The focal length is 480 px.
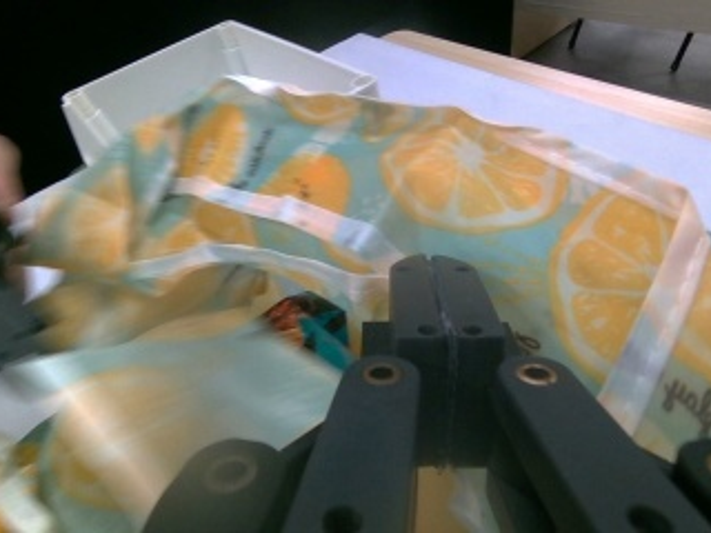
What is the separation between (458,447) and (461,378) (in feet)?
0.040

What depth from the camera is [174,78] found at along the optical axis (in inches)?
20.84

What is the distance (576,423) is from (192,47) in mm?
568

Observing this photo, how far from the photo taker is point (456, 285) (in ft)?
0.326

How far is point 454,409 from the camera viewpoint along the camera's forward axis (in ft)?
0.265

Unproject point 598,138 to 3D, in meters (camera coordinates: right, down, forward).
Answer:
(0.189, -0.099, 0.361)

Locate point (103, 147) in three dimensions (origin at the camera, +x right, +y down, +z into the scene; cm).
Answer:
(-25.1, -11.9, 49.5)

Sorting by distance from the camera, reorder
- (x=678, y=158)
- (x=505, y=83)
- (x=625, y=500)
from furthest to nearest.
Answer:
(x=505, y=83) → (x=678, y=158) → (x=625, y=500)

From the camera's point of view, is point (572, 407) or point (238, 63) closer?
point (572, 407)

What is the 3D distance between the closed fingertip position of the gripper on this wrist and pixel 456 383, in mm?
33

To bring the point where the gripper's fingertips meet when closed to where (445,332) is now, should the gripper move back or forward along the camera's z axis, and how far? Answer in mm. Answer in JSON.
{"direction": "back", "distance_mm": 29}

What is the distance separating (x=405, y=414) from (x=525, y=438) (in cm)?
1.6

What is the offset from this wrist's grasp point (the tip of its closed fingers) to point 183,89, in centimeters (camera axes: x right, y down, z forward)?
(-20.3, -20.2, 42.7)

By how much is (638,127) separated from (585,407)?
1.221 feet

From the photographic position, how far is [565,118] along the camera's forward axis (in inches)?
15.39

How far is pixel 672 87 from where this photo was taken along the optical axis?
1391 millimetres

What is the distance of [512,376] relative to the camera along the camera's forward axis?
0.069m

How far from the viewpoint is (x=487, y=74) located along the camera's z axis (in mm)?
477

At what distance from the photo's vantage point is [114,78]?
501 millimetres

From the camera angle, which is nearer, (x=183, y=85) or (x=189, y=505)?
(x=189, y=505)

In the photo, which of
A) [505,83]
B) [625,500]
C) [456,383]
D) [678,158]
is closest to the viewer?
[625,500]

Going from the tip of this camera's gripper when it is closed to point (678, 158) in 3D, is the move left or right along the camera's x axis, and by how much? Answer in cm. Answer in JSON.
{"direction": "right", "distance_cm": 21.0}

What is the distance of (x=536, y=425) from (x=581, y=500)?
0.012 meters

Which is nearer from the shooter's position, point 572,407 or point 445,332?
point 572,407

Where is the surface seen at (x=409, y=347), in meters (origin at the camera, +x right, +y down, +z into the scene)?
(0.009, 0.014, 0.081)

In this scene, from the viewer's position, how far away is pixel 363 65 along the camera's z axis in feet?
1.859

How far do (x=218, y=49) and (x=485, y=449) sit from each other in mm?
559
